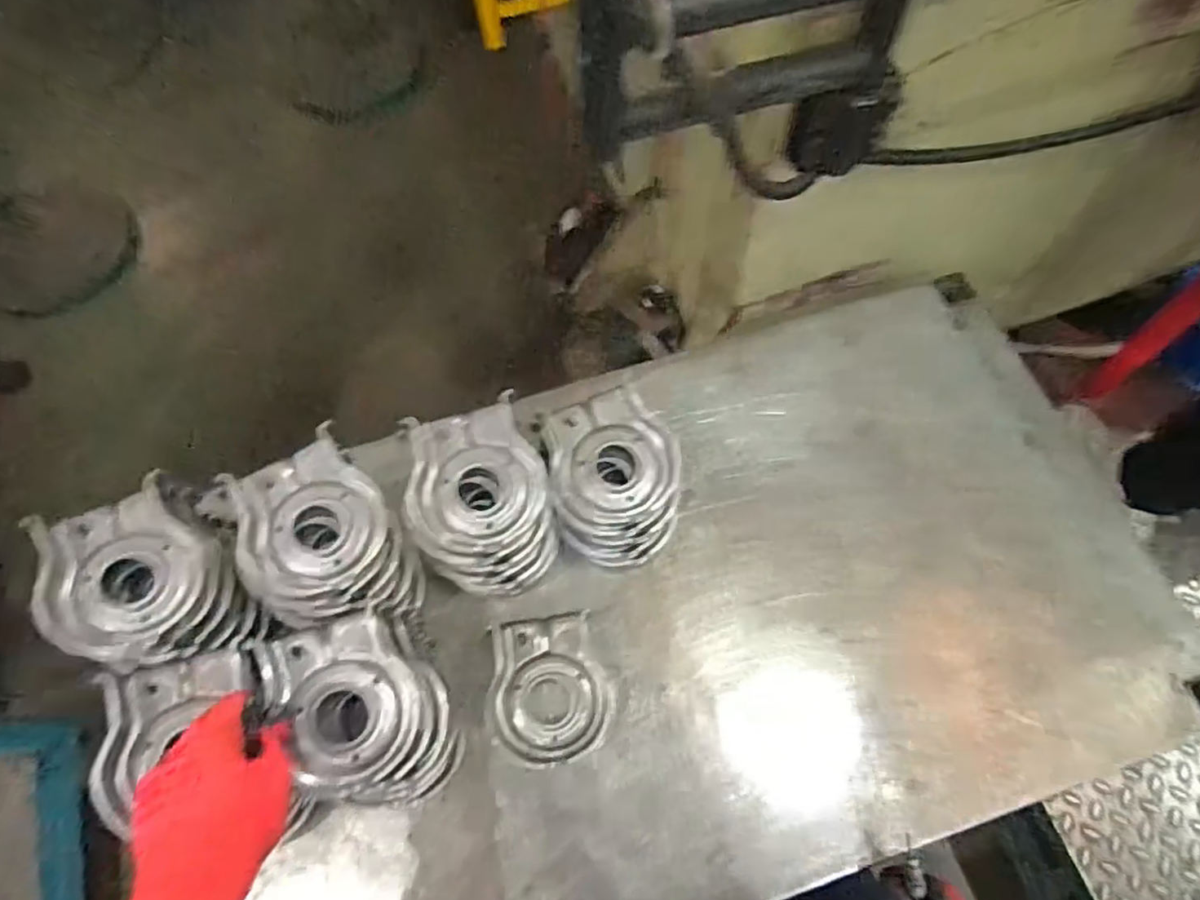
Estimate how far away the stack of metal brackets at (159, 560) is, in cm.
49.2
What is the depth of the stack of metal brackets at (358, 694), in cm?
48.2
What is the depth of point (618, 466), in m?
0.517
